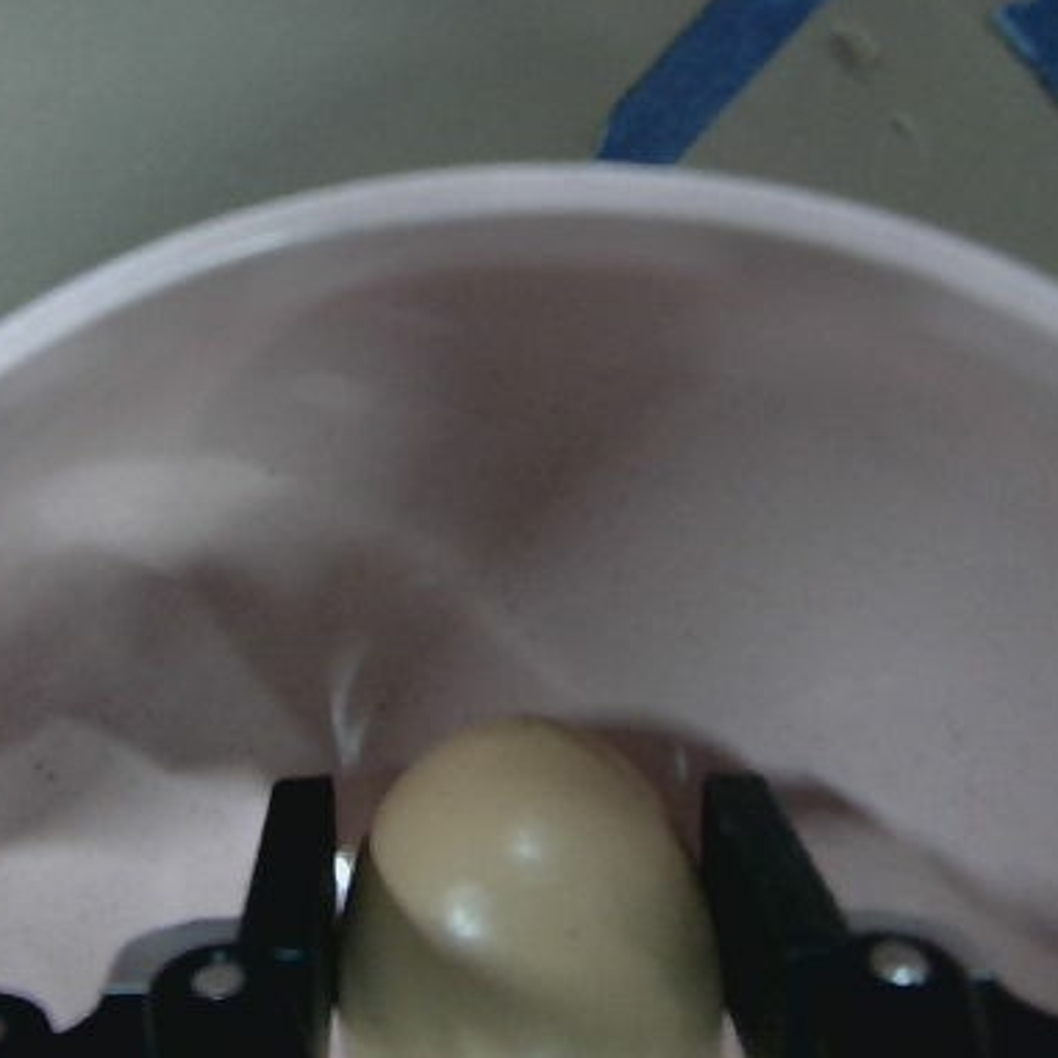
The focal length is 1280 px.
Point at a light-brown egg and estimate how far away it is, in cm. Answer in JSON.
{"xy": [531, 937], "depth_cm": 12.4}
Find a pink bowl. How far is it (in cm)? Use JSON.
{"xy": [76, 562], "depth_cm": 14.7}
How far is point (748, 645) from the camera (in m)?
0.15
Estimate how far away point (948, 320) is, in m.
0.14
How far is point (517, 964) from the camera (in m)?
0.12
